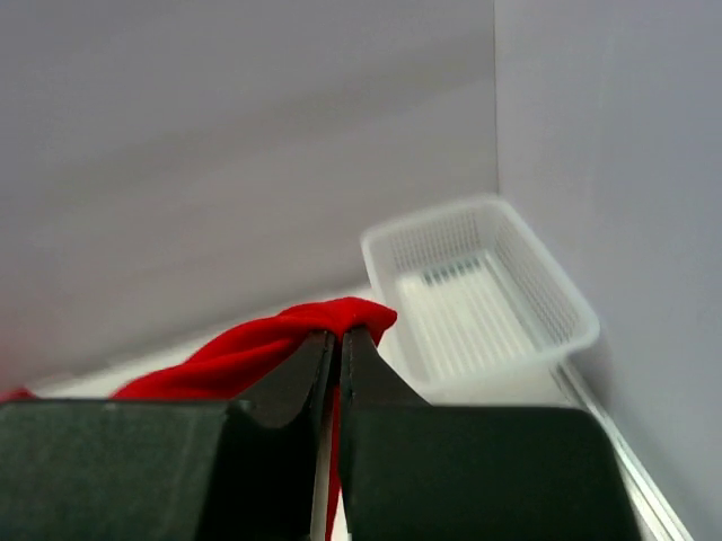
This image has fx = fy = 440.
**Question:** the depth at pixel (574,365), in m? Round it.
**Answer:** Maybe 0.66 m.

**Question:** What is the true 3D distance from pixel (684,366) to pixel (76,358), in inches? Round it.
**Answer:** 39 in or so.

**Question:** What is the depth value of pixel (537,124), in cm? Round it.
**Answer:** Pixel (537,124) sits about 58 cm away.

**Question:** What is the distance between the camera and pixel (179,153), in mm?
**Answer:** It's about 643 mm away.

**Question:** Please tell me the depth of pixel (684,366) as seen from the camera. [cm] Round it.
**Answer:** Maybe 44 cm.

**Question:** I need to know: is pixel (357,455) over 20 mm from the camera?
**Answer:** yes

